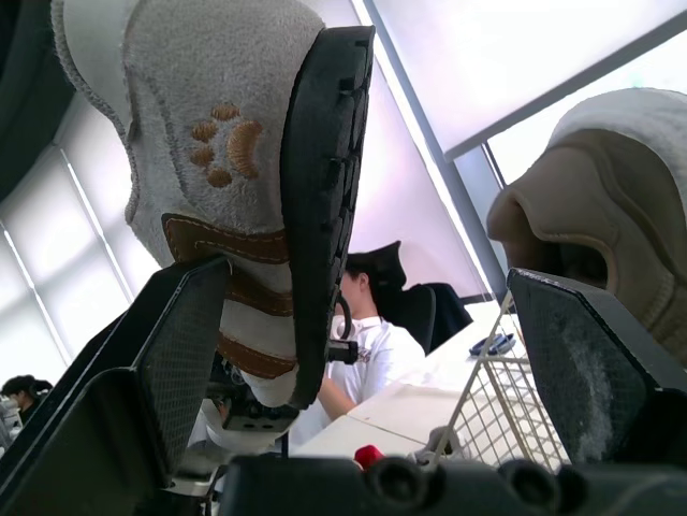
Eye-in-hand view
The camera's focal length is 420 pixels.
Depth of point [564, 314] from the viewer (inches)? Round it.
3
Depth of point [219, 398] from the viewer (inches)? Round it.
9
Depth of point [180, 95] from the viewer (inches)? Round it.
3
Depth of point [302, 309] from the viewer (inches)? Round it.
5
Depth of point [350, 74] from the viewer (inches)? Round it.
4
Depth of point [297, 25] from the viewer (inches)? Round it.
4
